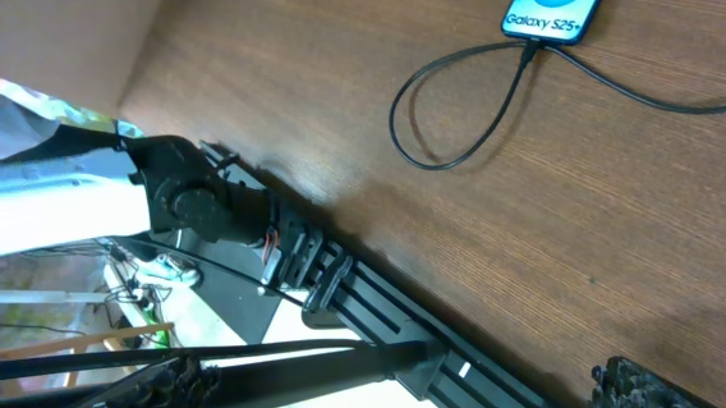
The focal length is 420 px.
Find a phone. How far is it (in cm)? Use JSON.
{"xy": [546, 15], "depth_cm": 34.9}
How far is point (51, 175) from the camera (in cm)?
30.7
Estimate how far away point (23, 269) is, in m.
2.08
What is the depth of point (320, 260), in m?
0.43
